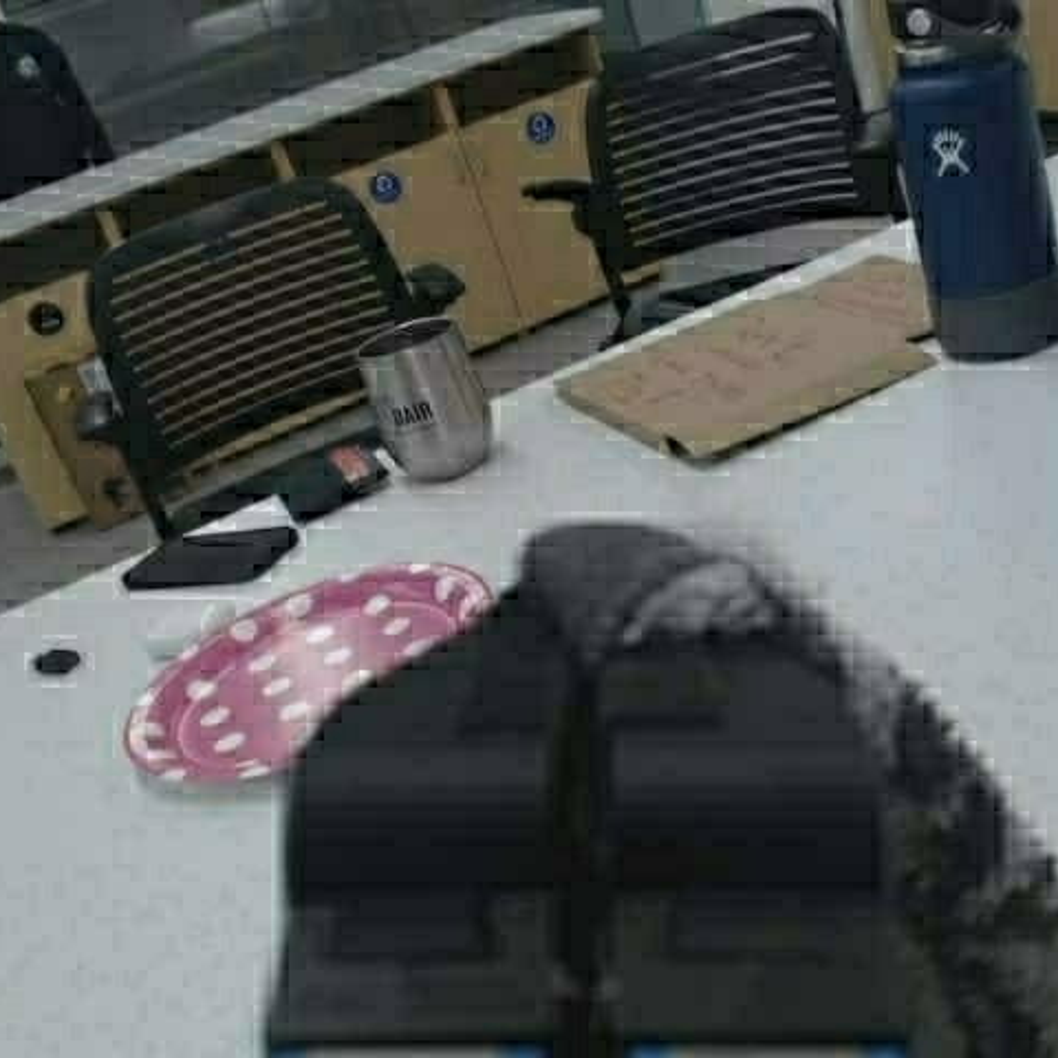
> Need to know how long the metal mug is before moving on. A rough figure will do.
around 12 cm
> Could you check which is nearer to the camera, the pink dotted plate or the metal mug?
The pink dotted plate, by the look of it.
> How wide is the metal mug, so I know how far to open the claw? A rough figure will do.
About 8 cm across.
